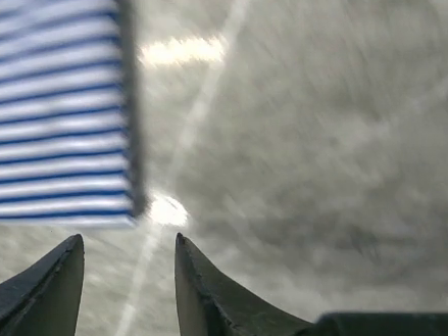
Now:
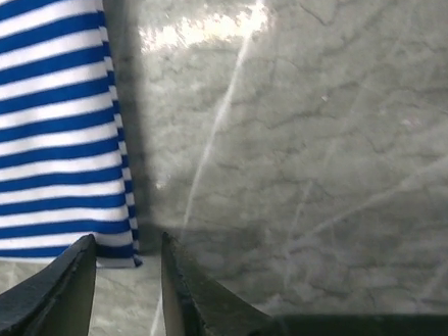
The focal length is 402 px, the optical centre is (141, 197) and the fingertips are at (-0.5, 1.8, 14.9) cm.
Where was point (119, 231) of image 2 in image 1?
[119, 199]
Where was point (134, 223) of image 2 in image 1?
[133, 193]
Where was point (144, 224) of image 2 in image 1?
[137, 195]
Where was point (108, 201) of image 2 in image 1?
[114, 176]
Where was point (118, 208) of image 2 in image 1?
[122, 182]
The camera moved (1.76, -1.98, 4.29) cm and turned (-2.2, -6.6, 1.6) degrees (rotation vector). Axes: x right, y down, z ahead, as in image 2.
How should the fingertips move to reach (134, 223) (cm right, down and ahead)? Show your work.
In image 1: (133, 193)
Lens distortion: small
With the camera's turn undone = (133, 193) rotated by (2.2, 6.6, -1.6) degrees = (179, 177)
Disparity in y = 177 - 223 = -46 px
Pixels from centre = 177 - 197 = -20 px
Depth = (focal length × move down - pixels from centre × move ahead) / disparity = (402 × (-1.98) - (-20) × 4.29) / (-46) = (-795.96 - (-85.8)) / (-46) = -710.16 / (-46) = 15.4 cm
Right of the camera = (x - centre x) × depth / focal length = (134 - 141) × 15.4 / 402 = -0.3 cm
Down from the camera = (y - centre y) × depth / focal length = (223 - 197) × 15.4 / 402 = 1.0 cm
Offset = (right, down, depth) - fingertips = (-0.3, 1.0, 15.4) - (-0.5, 1.8, 14.9) = (0.2, -0.8, 0.5) cm
Would closing now pinch that exact spot? maybe
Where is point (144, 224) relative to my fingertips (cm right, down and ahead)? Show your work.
In image 1: (137, 195)
Lens distortion: small
With the camera's turn undone = (137, 195) rotated by (2.2, 6.6, -1.6) degrees = (183, 179)
Disparity in y = 179 - 224 = -45 px
Pixels from centre = 179 - 197 = -18 px
Depth = (focal length × move down - pixels from centre × move ahead) / disparity = (402 × (-1.98) - (-18) × 4.29) / (-45) = (-795.96 - (-77.22)) / (-45) = -718.74 / (-45) = 16.0 cm
Right of the camera = (x - centre x) × depth / focal length = (144 - 141) × 16.0 / 402 = 0.1 cm
Down from the camera = (y - centre y) × depth / focal length = (224 - 197) × 16.0 / 402 = 1.1 cm
Offset = (right, down, depth) - fingertips = (0.1, 1.1, 16.0) - (-0.5, 1.8, 14.9) = (0.6, -0.7, 1.1) cm
Would closing now pinch that exact spot? maybe
